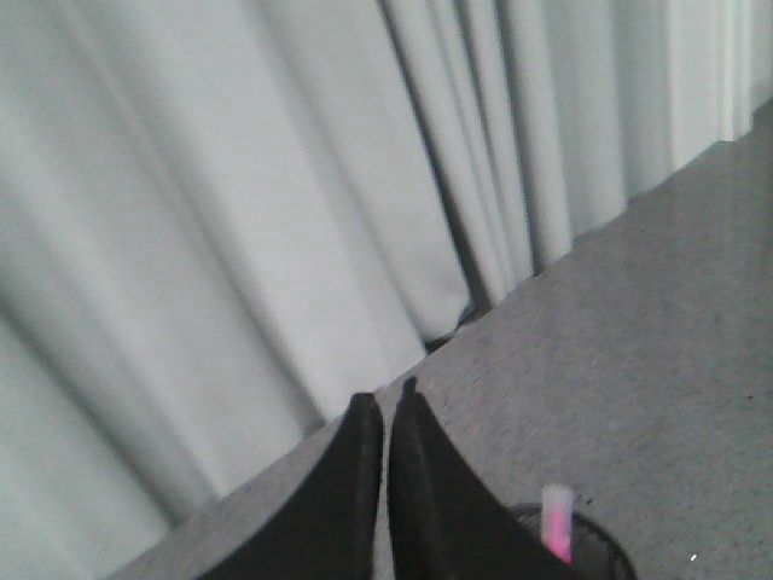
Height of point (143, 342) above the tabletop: 6.8 inches
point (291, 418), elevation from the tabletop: 0.8 inches
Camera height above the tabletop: 15.0 inches
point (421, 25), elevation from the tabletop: 11.8 inches
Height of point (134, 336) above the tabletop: 7.1 inches
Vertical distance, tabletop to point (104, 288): 8.8 inches
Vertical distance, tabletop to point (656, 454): 0.0 inches
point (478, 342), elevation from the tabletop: 0.0 inches
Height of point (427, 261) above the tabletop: 2.8 inches
